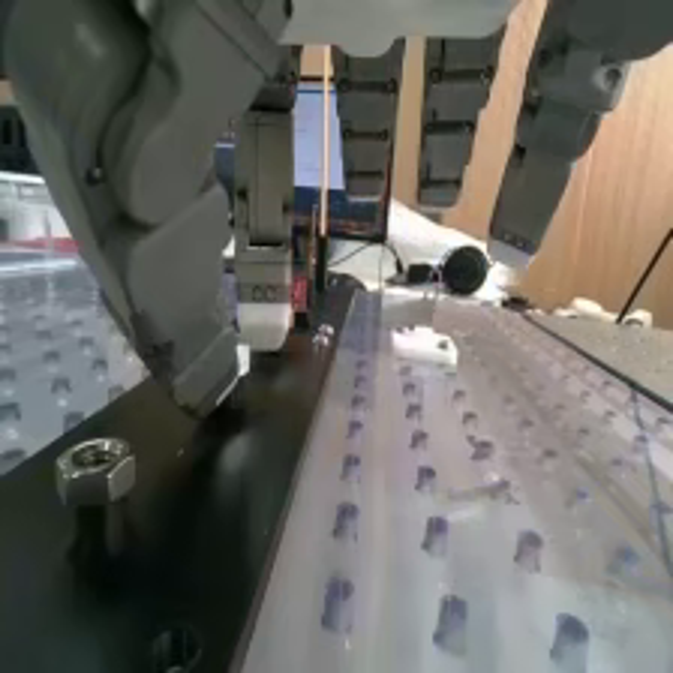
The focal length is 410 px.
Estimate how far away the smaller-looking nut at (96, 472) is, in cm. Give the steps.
Real span ≈ 1.2 cm
Opposite edges: (96, 440), (96, 503)
Apparent span = 503 − 440 = 63 px
Distance = focal length × real span ÷ apparent span = 410 × 1.2 ÷ 63 = 7.8 cm
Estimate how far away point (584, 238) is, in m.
2.460
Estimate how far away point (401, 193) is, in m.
2.706
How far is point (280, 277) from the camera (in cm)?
15.3
